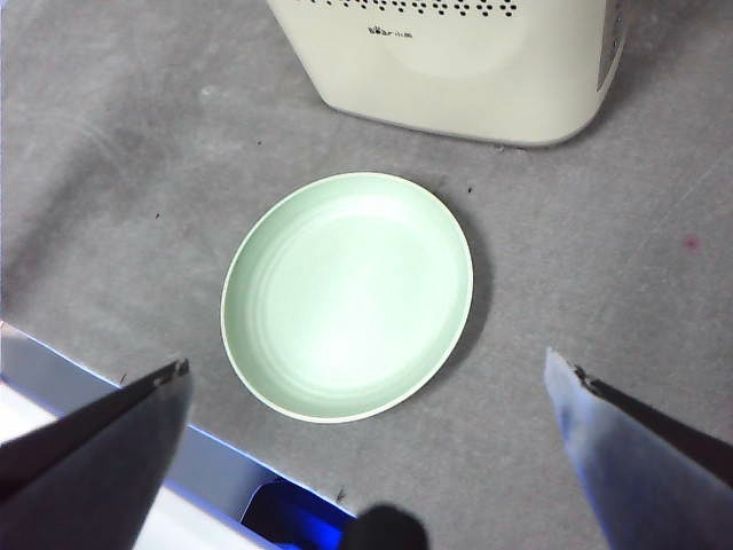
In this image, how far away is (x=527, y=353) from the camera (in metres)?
0.35

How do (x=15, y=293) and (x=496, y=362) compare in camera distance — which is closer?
(x=496, y=362)

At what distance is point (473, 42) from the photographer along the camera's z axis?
0.31 m

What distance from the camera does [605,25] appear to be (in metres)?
0.31

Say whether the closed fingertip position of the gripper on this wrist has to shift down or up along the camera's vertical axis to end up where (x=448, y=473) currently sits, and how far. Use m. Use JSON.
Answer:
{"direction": "down", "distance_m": 0.105}

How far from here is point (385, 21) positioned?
323 millimetres

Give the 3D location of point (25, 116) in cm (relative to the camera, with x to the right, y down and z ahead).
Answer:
(-41.7, -18.7, 61.6)

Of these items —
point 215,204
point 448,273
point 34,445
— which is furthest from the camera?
point 215,204

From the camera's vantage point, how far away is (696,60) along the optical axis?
0.40 meters

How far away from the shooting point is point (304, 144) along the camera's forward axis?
476 millimetres

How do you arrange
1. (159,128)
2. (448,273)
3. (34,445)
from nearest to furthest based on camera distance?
(34,445), (448,273), (159,128)

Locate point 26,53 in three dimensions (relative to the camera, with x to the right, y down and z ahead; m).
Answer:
(-0.454, -0.287, 0.671)

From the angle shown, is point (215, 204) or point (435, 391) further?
point (215, 204)

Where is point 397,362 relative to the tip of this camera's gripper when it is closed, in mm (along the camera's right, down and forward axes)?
(16, 38, 235)

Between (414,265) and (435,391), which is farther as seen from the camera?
(414,265)

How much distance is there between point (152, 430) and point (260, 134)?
42.9 centimetres

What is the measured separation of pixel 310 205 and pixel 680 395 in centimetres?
29.3

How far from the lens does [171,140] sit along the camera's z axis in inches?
20.84

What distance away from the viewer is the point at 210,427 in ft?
1.30

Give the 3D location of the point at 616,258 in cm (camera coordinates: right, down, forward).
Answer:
(16.6, -1.0, 35.7)

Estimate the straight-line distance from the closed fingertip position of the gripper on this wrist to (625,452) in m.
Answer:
0.06

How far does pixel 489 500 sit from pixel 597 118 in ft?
0.95

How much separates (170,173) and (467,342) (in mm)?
339

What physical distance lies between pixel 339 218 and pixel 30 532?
360mm

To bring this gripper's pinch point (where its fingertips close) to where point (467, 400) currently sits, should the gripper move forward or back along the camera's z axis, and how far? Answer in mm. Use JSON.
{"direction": "forward", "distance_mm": 217}

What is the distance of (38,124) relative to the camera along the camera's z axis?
0.60m

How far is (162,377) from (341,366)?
0.887 feet
